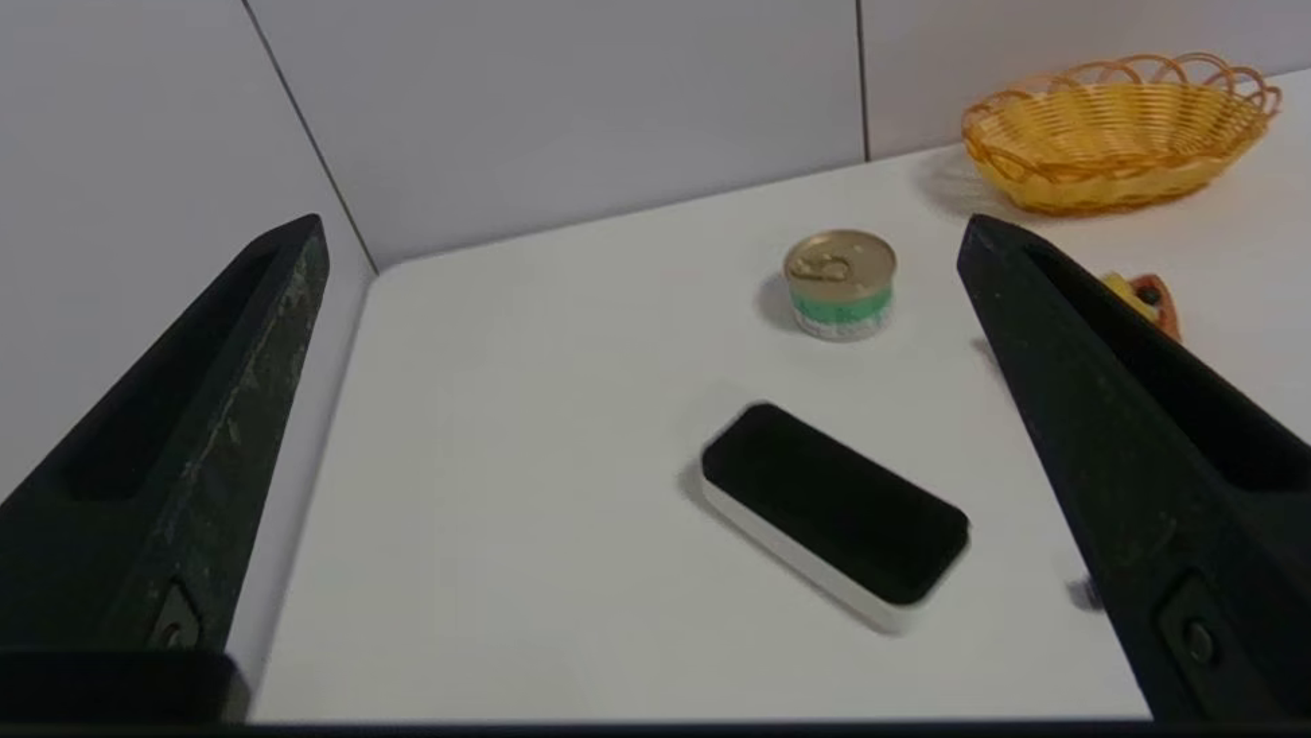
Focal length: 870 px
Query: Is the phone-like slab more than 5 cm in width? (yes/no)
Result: Yes
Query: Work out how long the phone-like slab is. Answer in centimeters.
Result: 12.2 cm
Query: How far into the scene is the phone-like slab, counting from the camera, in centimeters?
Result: 39.3 cm
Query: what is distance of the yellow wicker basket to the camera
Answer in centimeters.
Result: 56.0 cm
